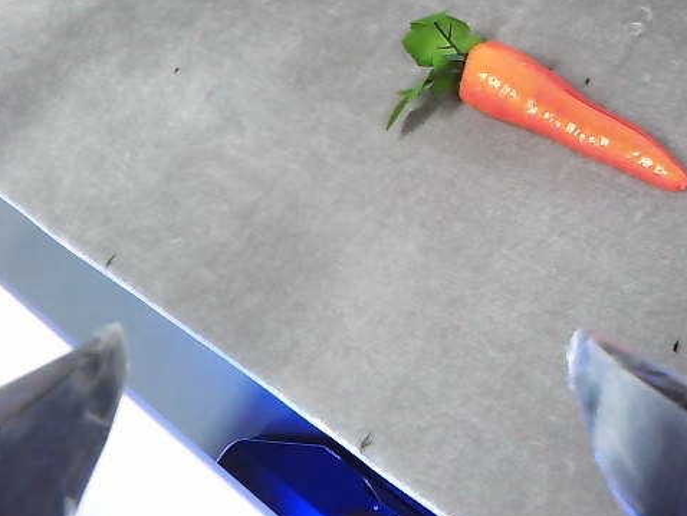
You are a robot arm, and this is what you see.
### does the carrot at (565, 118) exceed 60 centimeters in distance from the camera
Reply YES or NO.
NO

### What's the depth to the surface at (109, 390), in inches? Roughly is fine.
5 inches

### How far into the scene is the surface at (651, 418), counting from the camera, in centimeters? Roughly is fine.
11 centimeters

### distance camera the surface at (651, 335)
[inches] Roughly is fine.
13 inches

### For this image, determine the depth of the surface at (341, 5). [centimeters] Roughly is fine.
47 centimeters

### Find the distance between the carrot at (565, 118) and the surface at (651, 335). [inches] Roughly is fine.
5 inches

